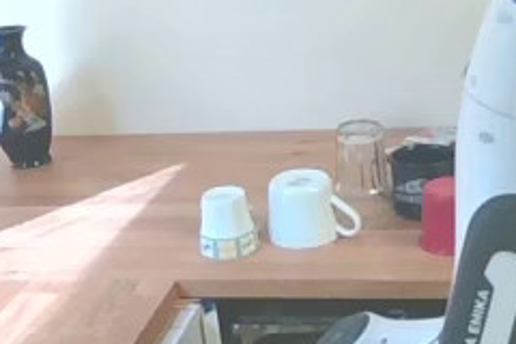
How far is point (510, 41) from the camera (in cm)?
57.7
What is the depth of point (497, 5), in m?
0.590
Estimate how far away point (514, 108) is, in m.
0.586
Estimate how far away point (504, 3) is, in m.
0.583
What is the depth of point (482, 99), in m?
0.603
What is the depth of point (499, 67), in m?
0.587
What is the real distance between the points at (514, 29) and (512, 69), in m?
0.027
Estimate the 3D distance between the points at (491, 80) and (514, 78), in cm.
1.9
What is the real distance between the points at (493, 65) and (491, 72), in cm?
0.5
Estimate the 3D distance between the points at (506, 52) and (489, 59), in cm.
1.6
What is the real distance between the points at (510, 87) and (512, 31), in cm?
3.7
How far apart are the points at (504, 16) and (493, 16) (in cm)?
1.3
